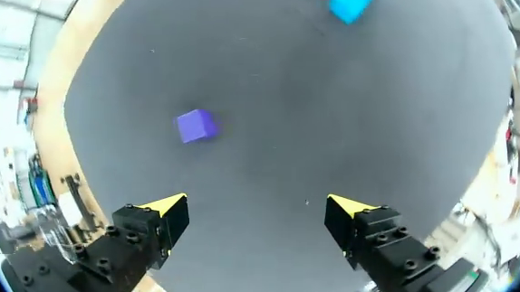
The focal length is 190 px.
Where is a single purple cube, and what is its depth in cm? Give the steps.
Location: (197, 126)
Edge pixels: (194, 109), (200, 140)
Size in pixels = √((200 - 194)² + (140 - 109)²) = 32 px
True size ≈ 3.2 cm
Depth = focal length · true size / size in pixels = 190 · 3.2 / 32 = 19.0 cm
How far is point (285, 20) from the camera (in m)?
0.201
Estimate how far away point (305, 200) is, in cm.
20.3
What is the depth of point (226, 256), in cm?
22.2
